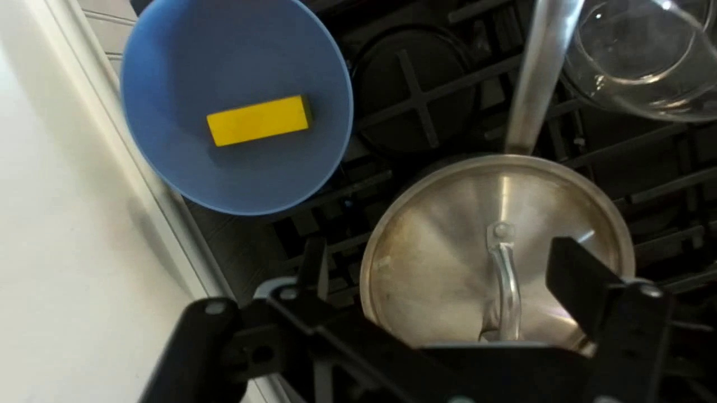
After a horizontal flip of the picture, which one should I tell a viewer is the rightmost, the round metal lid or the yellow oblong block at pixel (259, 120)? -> the yellow oblong block
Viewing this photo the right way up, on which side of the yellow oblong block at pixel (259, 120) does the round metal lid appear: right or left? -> right
